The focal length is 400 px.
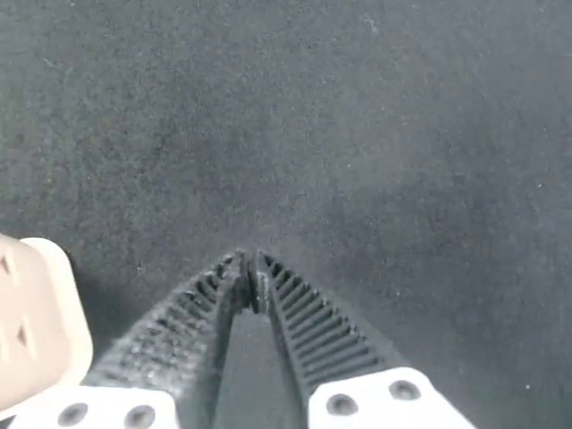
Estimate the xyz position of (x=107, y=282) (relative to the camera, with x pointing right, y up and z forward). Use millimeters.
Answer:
(-82, -35, 193)

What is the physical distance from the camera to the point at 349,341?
9.1 centimetres

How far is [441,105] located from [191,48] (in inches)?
5.51

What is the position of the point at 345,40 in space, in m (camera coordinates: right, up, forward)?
(0.036, 0.095, 0.229)

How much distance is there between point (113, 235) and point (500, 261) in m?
0.193

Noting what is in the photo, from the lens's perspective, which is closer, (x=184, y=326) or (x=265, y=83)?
(x=184, y=326)

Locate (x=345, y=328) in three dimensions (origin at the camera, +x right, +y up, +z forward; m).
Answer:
(0.015, -0.028, 0.095)

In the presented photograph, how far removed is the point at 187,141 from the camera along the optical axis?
211mm

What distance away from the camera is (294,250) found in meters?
0.202

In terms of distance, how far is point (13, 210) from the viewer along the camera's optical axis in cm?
19.8

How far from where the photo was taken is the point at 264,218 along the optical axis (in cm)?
20.5

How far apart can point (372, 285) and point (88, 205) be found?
0.146 meters

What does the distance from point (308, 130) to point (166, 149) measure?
7.5 cm

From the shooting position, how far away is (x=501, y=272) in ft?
0.674

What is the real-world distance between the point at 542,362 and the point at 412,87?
0.154m

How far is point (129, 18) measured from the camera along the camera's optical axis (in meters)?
0.224

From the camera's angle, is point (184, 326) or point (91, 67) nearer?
point (184, 326)

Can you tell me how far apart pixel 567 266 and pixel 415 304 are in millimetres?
80

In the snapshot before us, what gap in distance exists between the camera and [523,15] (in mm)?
237

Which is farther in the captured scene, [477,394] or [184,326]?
[477,394]

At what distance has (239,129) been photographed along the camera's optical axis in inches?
8.44
